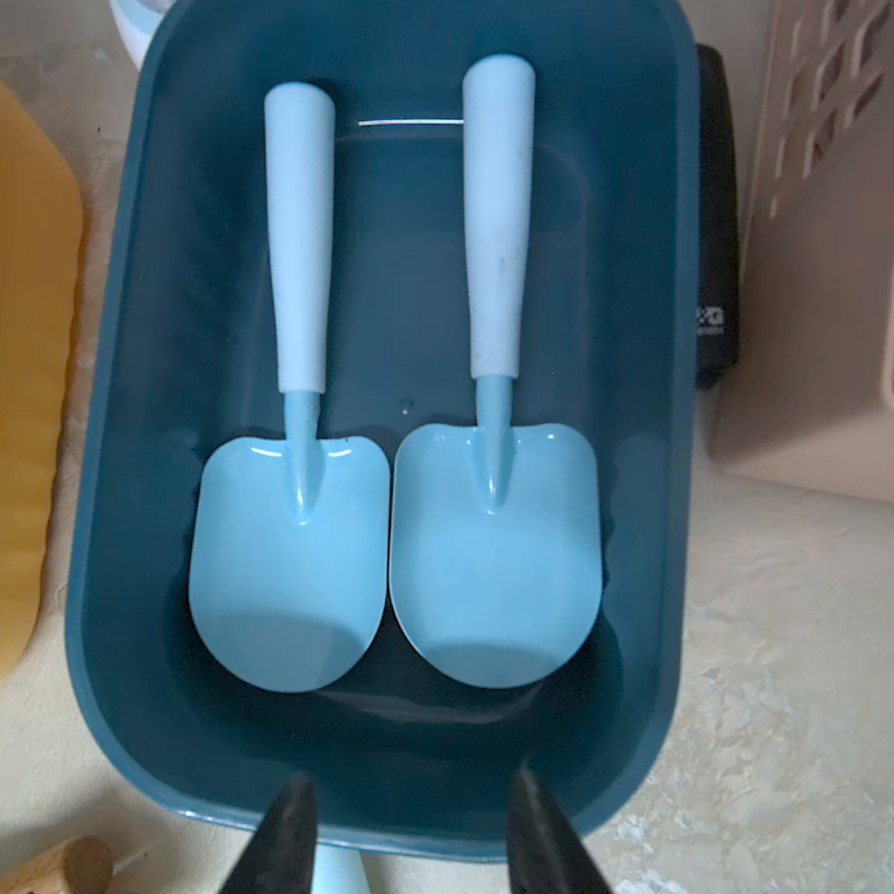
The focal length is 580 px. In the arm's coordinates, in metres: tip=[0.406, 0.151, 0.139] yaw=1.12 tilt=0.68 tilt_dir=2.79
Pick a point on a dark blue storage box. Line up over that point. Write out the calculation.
Dark blue storage box: at (412, 748)
Where the gripper would land: (438, 720)
Gap right in the picture ~ -0.009 m
Gap up in the picture ~ -0.007 m
Picture right, in the arm's axes = (cos(yaw), sin(yaw)) = (cos(1.12), sin(1.12)) = (0.436, 0.900)
Picture up, in the arm's axes = (-sin(yaw), cos(yaw)) = (-0.900, 0.436)
Move = gap right * picture right + gap up * picture up = -0.009 * (0.436, 0.900) + (-0.007) * (-0.900, 0.436) = (0.002, -0.011) m
New position = tip + move = (0.406, 0.151) + (0.002, -0.011) = (0.408, 0.140) m
Length of the move = sqrt(0.002**2 + (-0.011)**2) = 0.011 m
Lined up to begin with (within 0.02 m)? 0.011 < 0.02, so yes
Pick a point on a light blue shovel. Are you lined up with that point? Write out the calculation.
Light blue shovel: at (498, 565)
Where the gripper would land: (438, 720)
Gap right in the picture ~ 0.021 m
Gap up in the picture ~ 0.049 m
Picture right, in the arm's axes = (cos(yaw), sin(yaw)) = (cos(1.12), sin(1.12)) = (0.436, 0.900)
Picture up, in the arm's axes = (-sin(yaw), cos(yaw)) = (-0.900, 0.436)
Move = gap right * picture right + gap up * picture up = 0.021 * (0.436, 0.900) + 0.049 * (-0.900, 0.436) = (-0.035, 0.040) m
New position = tip + move = (0.406, 0.151) + (-0.035, 0.040) = (0.371, 0.191) m
Length of the move = sqrt((-0.035)**2 + 0.040**2) = 0.053 m
Lined up (within 0.02 m)? 0.053 >= 0.02, so no
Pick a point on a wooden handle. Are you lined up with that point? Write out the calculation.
Wooden handle: at (50, 891)
Where the gripper would land: (438, 720)
Gap right in the picture ~ -0.127 m
Gap up in the picture ~ -0.050 m
Picture right, in the arm's axes = (cos(yaw), sin(yaw)) = (cos(1.12), sin(1.12)) = (0.436, 0.900)
Picture up, in the arm's axes = (-sin(yaw), cos(yaw)) = (-0.900, 0.436)
Move = gap right * picture right + gap up * picture up = -0.127 * (0.436, 0.900) + (-0.050) * (-0.900, 0.436) = (-0.010, -0.136) m
New position = tip + move = (0.406, 0.151) + (-0.010, -0.136) = (0.396, 0.015) m
Length of the move = sqrt((-0.010)**2 + (-0.136)**2) = 0.136 m
Lined up (within 0.02 m)? 0.136 >= 0.02, so no
